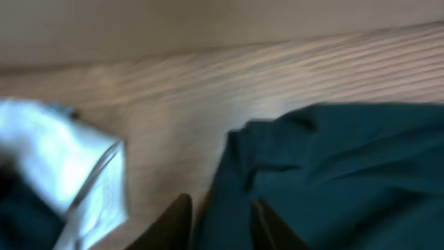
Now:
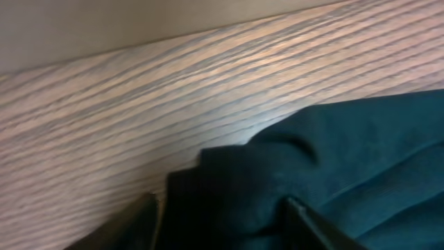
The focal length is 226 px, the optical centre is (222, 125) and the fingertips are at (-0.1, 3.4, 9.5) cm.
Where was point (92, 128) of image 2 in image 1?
[185, 98]
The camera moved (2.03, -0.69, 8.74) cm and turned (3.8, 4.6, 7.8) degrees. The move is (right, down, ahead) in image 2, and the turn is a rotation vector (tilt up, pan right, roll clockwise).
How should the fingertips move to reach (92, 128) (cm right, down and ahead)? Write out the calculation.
Same point in image 1: (185, 98)
Lens distortion: small
Corrected for the turn = (185, 98) rotated by (-3.8, -4.6, -7.8) degrees = (164, 119)
Disparity in x = 164 - 92 = 72 px
Pixels from centre = 164 - 222 = -58 px
Depth = (focal length × move right - pixels from centre × move ahead) / disparity = (226 × 2.03 - (-58) × 8.74) / 72 = (458.78 - (-506.92)) / 72 = 965.7 / 72 = 13.4 cm
Right of the camera = (x - centre x) × depth / focal length = (92 - 222) × 13.4 / 226 = -7.7 cm
Down from the camera = (y - centre y) × depth / focal length = (128 - 125) × 13.4 / 226 = 0.2 cm
From the fingertips = (right, down, depth) - fingertips = (-7.7, 0.2, 13.4) - (-0.1, 3.4, 9.5) = (-7.6, -3.2, 3.9) cm
If I closed now, would that point be between the fingertips? no
